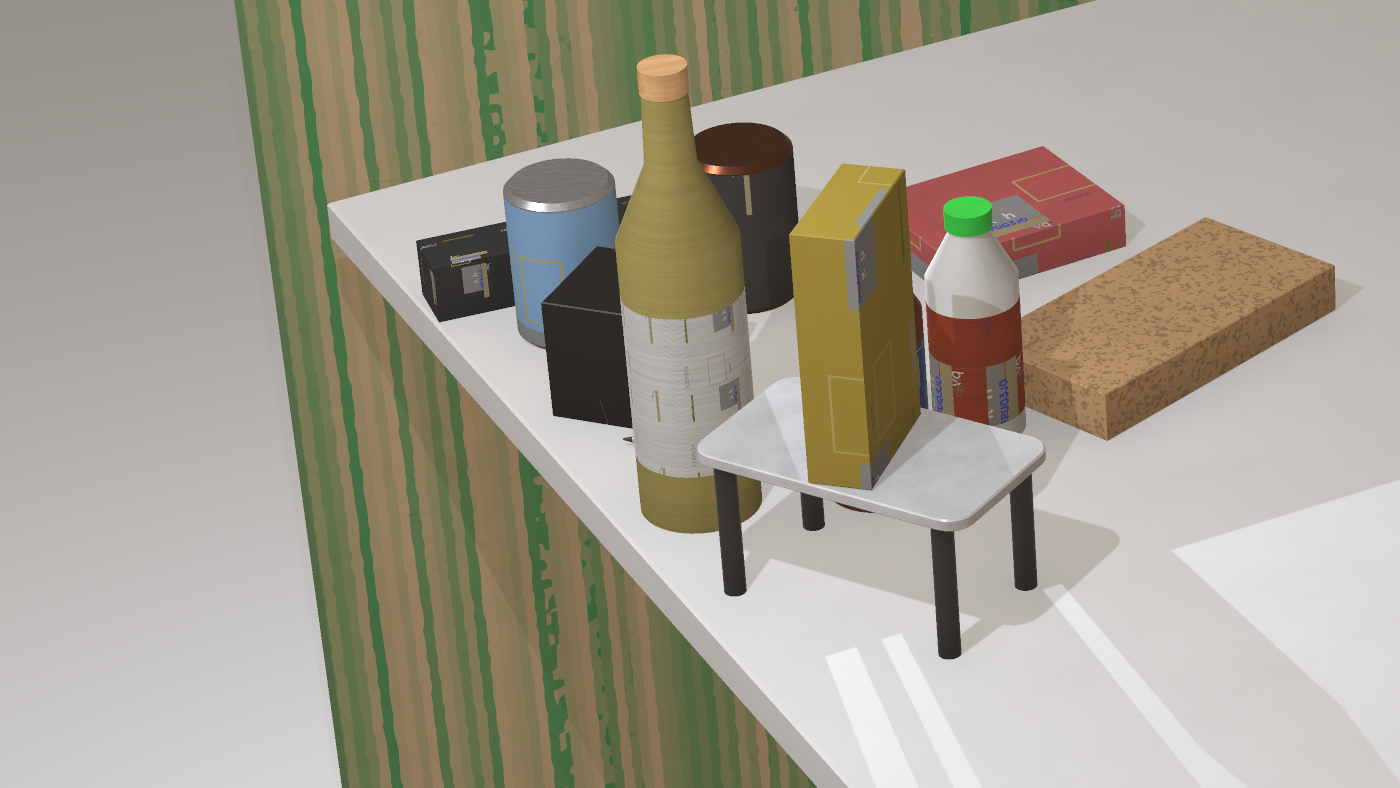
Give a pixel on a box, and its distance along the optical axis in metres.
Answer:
(1167, 325), 3.081 metres

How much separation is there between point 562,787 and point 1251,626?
1.127 meters

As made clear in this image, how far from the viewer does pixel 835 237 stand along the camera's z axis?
2.725 m

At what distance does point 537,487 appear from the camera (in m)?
3.717

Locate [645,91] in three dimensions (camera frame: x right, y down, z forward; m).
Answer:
(-0.032, -0.179, 2.850)

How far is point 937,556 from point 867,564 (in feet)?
0.456

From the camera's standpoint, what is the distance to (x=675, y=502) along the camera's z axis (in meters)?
2.958

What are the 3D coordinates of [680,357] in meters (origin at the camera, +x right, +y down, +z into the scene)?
(-0.012, -0.022, 2.906)

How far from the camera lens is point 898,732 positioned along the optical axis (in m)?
2.754

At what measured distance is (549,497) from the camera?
3.725 m

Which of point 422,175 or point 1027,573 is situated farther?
point 422,175

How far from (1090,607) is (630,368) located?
319 millimetres

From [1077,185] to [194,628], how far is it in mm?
1608

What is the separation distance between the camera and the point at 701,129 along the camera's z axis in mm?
3463

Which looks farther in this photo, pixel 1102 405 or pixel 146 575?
pixel 146 575

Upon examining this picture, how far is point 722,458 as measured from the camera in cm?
284.7

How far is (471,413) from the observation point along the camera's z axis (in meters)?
3.663
